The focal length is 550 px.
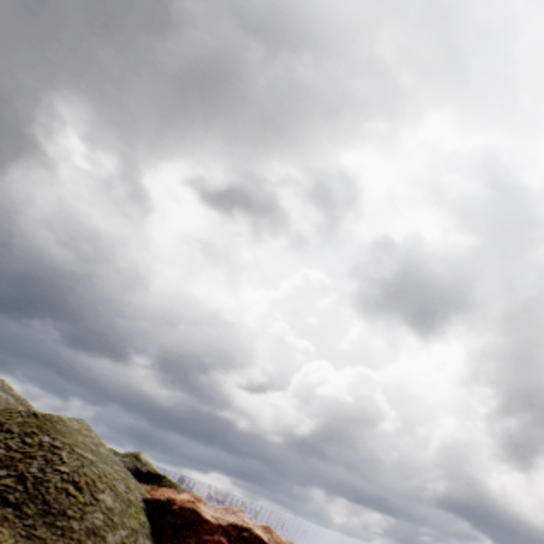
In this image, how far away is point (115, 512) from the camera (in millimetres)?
41034

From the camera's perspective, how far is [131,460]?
66.8m

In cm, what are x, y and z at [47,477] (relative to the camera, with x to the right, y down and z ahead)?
(-1515, 1473, 3934)

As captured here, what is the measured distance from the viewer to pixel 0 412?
44.6 metres

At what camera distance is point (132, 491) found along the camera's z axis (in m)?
45.9

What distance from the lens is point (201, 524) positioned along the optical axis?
45.1 m

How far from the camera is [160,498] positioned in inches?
1828

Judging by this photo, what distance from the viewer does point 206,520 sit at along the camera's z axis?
45.5m

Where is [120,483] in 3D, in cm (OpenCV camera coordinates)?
(-1192, 1765, 4515)

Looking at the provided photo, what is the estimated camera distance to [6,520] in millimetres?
34650

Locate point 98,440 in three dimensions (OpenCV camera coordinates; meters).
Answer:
(-14.91, 15.55, 50.30)

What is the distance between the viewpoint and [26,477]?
38.4 meters
